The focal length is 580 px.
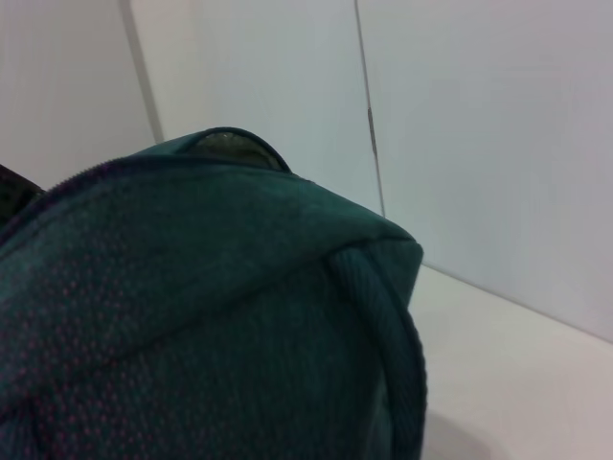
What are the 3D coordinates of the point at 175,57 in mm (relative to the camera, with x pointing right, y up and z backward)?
(-221, 279, -939)

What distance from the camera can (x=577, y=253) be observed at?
0.39 metres

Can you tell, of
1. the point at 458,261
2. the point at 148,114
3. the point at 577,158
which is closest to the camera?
the point at 577,158

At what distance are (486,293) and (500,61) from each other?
0.664 ft

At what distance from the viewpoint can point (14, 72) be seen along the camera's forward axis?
109.1 centimetres

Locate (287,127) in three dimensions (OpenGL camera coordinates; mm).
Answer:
(-30, 125, -699)

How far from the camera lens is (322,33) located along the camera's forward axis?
0.56 metres

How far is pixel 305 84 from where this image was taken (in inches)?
24.70

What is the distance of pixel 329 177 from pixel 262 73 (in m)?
0.16

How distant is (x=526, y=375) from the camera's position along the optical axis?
39.9cm

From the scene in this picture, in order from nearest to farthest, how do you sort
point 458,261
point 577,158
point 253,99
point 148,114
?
point 577,158
point 458,261
point 253,99
point 148,114

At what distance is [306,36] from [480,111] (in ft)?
0.79

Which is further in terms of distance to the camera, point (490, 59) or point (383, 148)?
point (383, 148)

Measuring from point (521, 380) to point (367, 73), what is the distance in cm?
28.7

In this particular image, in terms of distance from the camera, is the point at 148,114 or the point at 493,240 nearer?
the point at 493,240

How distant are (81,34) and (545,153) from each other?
3.240 feet

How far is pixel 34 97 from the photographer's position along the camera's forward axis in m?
1.12

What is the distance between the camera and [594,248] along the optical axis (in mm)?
376

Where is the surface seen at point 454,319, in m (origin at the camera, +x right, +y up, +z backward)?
(0.117, -0.073, -0.479)

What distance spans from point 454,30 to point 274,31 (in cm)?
28.4

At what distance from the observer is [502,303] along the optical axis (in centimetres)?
48.2

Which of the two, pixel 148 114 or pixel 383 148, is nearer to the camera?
pixel 383 148

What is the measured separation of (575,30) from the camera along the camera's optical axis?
32.8cm
